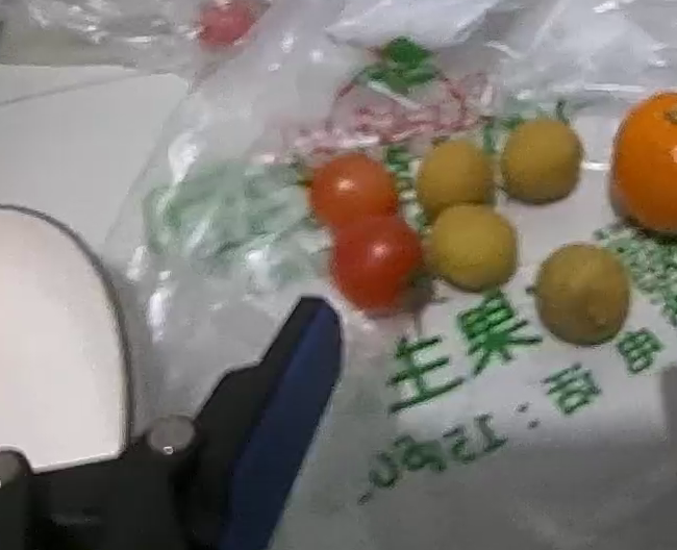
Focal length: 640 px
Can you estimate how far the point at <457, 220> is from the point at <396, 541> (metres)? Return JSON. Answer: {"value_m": 0.089}
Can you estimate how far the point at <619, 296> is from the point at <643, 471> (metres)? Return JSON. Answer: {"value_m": 0.047}
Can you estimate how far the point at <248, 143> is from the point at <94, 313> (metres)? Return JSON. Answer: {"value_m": 0.078}
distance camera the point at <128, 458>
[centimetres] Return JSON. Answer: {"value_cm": 8.4}
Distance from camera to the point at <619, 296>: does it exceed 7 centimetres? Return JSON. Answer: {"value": true}
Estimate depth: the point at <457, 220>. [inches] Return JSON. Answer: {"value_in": 7.0}
